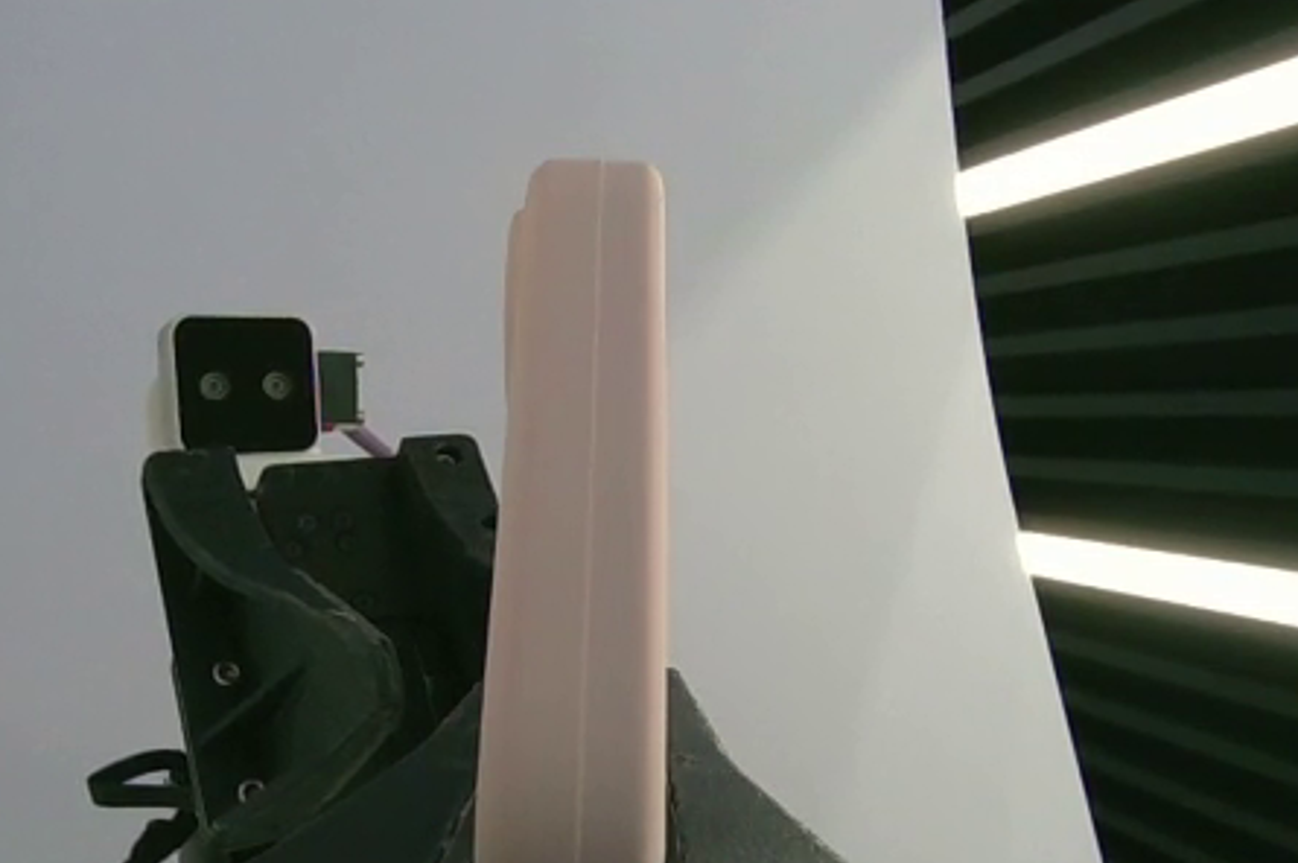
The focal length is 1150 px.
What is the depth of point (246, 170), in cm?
76.1
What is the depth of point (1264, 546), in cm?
221.2
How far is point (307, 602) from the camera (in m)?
0.26
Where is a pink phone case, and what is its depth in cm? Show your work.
Pixel: (573, 715)
Edge pixels: (490, 644), (665, 646)
Span in the image = sqrt((665 - 490)^2 + (646 - 644)^2) = 175 px
Actual span ≈ 1.3 cm
Distance = focal length * actual span / span in the image = 1150 * 1.3 / 175 = 8.5 cm
